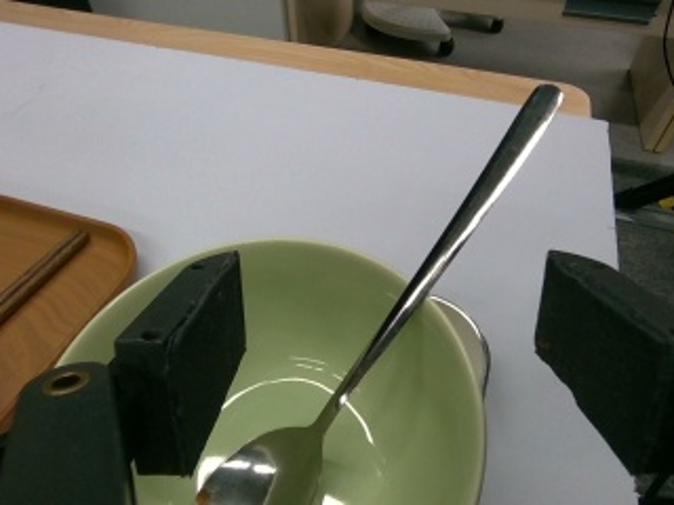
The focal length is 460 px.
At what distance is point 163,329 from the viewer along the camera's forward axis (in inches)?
2.78

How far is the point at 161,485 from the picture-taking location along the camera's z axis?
0.157 m

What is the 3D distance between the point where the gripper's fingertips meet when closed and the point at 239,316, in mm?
37

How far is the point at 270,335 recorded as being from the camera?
18.2cm

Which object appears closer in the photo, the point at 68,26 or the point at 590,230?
the point at 590,230

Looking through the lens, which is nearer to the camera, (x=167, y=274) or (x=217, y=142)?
(x=167, y=274)

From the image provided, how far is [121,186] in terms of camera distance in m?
0.294

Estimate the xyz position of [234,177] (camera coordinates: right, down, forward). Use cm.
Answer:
(-6.6, -4.8, 29.7)

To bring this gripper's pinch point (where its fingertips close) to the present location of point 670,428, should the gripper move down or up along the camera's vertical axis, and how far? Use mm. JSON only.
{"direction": "down", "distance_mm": 18}

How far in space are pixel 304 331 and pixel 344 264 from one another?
0.121 feet

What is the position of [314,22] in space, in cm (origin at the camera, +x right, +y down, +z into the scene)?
(-7.4, -78.9, 155.8)

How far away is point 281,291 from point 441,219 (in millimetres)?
128

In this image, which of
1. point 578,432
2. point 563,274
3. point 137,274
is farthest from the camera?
point 137,274

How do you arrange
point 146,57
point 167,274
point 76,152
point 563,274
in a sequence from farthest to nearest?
1. point 146,57
2. point 76,152
3. point 167,274
4. point 563,274

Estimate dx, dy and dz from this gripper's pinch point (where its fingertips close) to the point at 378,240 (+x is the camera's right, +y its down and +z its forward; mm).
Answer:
(10, -15, 143)

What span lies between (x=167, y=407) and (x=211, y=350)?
0.015m

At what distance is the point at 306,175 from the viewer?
11.68 inches

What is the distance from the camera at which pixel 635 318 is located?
2.77 inches

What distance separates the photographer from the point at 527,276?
235 millimetres

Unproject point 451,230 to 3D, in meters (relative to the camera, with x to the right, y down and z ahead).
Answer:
(0.036, -0.007, 0.141)

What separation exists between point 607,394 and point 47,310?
0.780ft

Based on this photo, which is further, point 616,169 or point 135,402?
point 616,169

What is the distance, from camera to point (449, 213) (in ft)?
0.881

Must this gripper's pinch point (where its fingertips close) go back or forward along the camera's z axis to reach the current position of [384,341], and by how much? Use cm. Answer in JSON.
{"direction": "forward", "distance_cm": 3.2}

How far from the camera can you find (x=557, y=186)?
28.5 centimetres

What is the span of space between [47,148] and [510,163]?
322mm

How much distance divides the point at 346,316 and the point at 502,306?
0.095 meters
